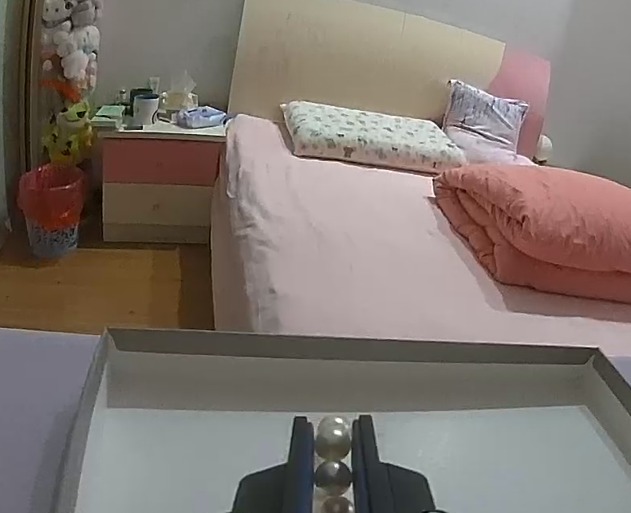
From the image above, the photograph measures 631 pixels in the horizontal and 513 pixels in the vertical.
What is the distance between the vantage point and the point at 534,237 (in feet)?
3.41

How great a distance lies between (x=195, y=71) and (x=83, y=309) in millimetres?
1059

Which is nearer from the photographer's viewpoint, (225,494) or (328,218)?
(225,494)

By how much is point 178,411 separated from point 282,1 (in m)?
1.90

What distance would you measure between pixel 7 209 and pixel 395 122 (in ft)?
5.31

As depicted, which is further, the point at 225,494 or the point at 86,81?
the point at 86,81

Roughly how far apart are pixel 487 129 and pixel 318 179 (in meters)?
0.99

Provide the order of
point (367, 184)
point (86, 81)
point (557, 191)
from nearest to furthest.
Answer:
point (557, 191)
point (367, 184)
point (86, 81)

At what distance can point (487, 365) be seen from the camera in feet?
0.95

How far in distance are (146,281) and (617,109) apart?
8.455 ft

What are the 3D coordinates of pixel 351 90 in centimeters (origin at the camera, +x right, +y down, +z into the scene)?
(14.6, -70.2, 198.2)

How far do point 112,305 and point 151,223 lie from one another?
42.7cm

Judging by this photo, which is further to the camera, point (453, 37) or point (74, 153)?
point (453, 37)

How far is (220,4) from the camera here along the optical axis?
1776 millimetres

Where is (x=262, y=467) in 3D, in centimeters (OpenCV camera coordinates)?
(-2.6, 9.9, 21.5)

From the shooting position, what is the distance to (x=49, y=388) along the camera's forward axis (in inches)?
9.06

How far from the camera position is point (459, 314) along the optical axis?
98.2 cm

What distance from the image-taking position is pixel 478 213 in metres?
1.29

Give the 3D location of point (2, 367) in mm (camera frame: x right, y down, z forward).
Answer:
(-180, 58, 234)

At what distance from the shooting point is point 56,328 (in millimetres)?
1330

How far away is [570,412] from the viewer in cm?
28.7

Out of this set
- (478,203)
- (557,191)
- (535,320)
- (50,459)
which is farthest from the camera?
(478,203)

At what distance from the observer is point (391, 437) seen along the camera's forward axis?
0.807 feet
